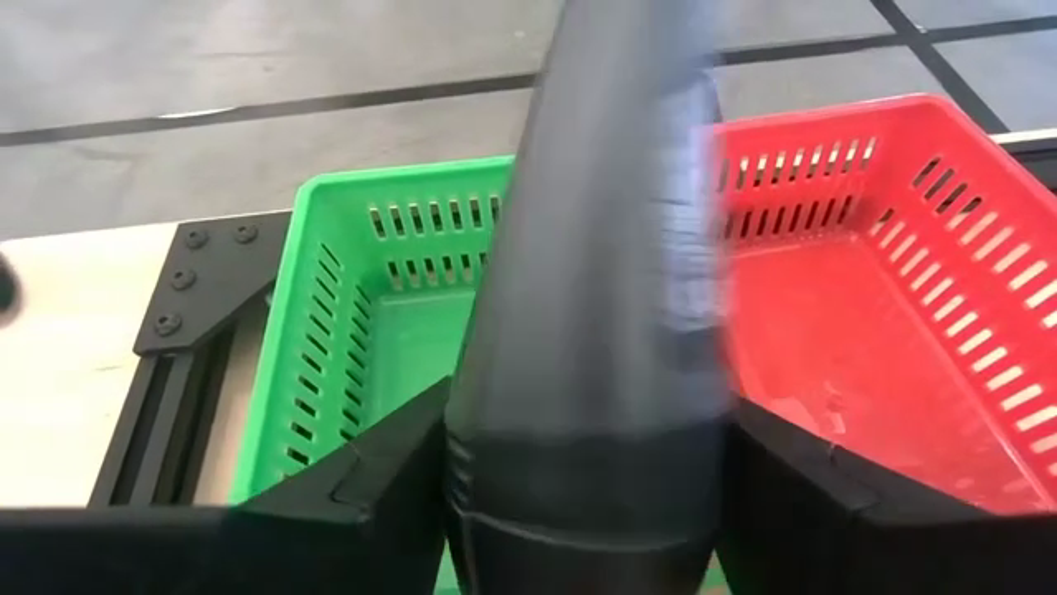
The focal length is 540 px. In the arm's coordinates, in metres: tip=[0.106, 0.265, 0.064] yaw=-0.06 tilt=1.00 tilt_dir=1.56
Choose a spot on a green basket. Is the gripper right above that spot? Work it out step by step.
Green basket: at (390, 225)
Going straight down, the gripper lands at: (581, 395)
Offset right in the picture: about -0.063 m
Offset up in the picture: about 0.085 m
Picture right, in the arm's axes = (cos(yaw), sin(yaw)) = (cos(-0.06), sin(-0.06)) = (0.998, -0.060)
Picture up, in the arm's axes = (-sin(yaw), cos(yaw)) = (0.060, 0.998)
Move = offset right * picture right + offset up * picture up = -0.063 * (0.998, -0.060) + 0.085 * (0.060, 0.998) = (-0.058, 0.089) m
New position = tip + move = (0.106, 0.265) + (-0.058, 0.089) = (0.048, 0.354) m
Length of the move = sqrt((-0.058)^2 + 0.089^2) = 0.106 m
Lined up (within 0.02 m)? 0.106 >= 0.02, so no
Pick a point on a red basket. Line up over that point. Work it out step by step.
Red basket: at (889, 230)
Going straight down, the gripper lands at: (581, 395)
Offset right in the picture: about 0.124 m
Offset up in the picture: about 0.096 m
Picture right, in the arm's axes = (cos(yaw), sin(yaw)) = (cos(-0.06), sin(-0.06)) = (0.998, -0.060)
Picture up, in the arm's axes = (-sin(yaw), cos(yaw)) = (0.060, 0.998)
Move = offset right * picture right + offset up * picture up = 0.124 * (0.998, -0.060) + 0.096 * (0.060, 0.998) = (0.130, 0.088) m
New position = tip + move = (0.106, 0.265) + (0.130, 0.088) = (0.236, 0.353) m
Length of the move = sqrt(0.130^2 + 0.088^2) = 0.157 m
Lined up already (within 0.02 m)? 0.157 >= 0.02, so no
